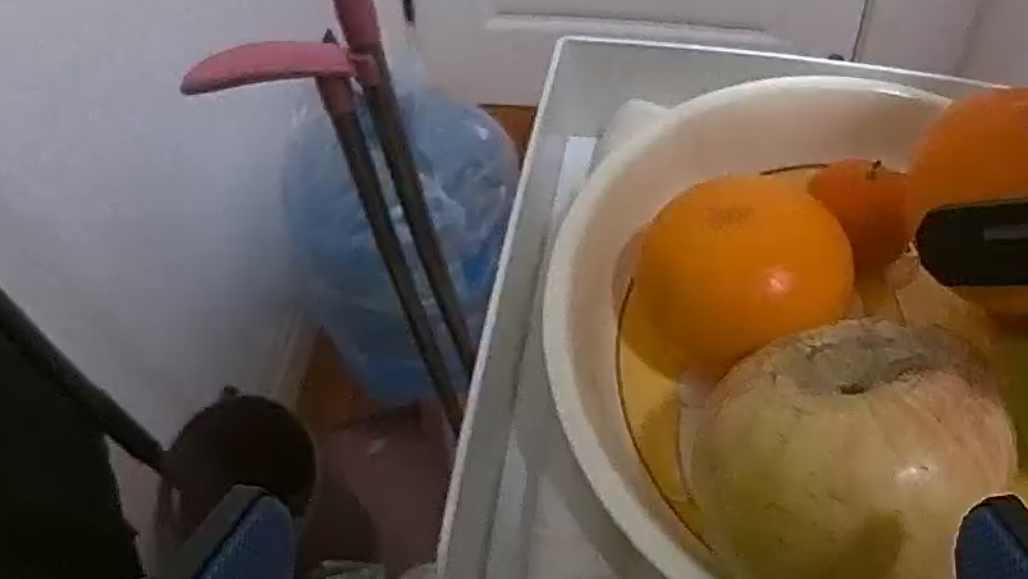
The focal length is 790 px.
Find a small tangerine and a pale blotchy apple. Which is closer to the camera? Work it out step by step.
Small tangerine: pixel (859, 206), depth ~ 22.8 cm
Pale blotchy apple: pixel (853, 475), depth ~ 13.5 cm
Compare the depths: 13.5 < 22.8
Answer: pale blotchy apple
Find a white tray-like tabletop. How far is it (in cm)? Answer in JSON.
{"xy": [494, 386], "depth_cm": 18.6}
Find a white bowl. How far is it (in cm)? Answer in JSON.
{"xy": [584, 270], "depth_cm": 21.1}
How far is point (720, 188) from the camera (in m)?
0.207
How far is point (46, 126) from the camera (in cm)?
51.0
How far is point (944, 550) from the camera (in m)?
0.133
